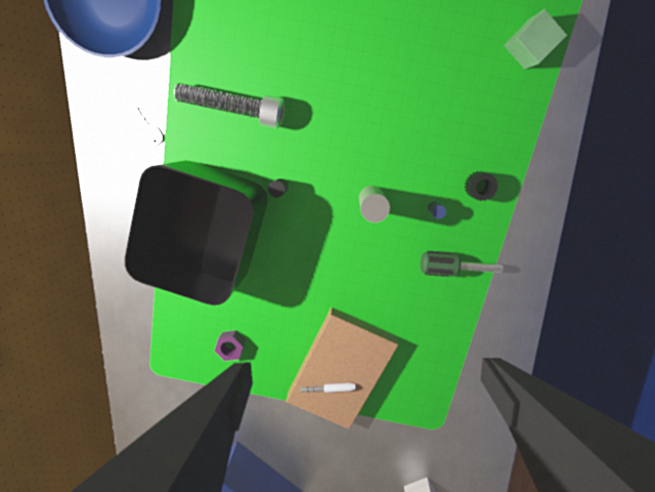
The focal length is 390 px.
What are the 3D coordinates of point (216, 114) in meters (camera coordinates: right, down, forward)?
(-0.120, -0.142, 0.420)

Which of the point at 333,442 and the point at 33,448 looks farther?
the point at 33,448

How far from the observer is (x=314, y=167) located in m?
0.43

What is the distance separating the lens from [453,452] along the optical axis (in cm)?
52.1

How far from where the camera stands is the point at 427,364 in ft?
1.60

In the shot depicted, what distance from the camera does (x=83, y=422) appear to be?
744 mm

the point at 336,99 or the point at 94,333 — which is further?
the point at 94,333

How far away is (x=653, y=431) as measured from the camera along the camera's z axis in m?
0.66

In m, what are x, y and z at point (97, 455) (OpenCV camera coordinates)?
(-0.471, 0.429, 0.795)

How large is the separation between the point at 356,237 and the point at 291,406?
24.8cm

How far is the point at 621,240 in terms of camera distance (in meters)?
0.76

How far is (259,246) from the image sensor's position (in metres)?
0.46

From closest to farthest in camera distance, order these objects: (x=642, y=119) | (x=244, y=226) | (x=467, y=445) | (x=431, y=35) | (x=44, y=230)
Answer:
(x=431, y=35) < (x=244, y=226) < (x=467, y=445) < (x=44, y=230) < (x=642, y=119)

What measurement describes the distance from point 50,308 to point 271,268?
440 millimetres

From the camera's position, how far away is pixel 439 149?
416 mm

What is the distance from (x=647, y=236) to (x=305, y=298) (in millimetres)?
642

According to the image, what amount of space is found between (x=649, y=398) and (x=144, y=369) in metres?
0.82

